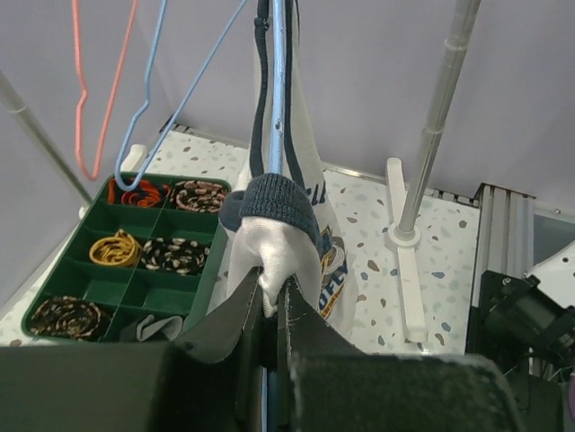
What's the distance to the surface at (9, 275) from the camera position? About 59.3 centimeters.
Is the surface at (442, 16) less than 37 centimeters away from where the picture was taken? Answer yes or no. No.
how far away is the surface at (255, 185) from the camera in this shot About 12.6 centimeters.
Is it the surface at (530, 214) or the surface at (23, 87) that's farther from the camera? The surface at (530, 214).
what depth is the surface at (119, 196) at About 64.3 centimeters.
In this picture, how far from the camera is the surface at (531, 246)? About 60.9 centimeters.
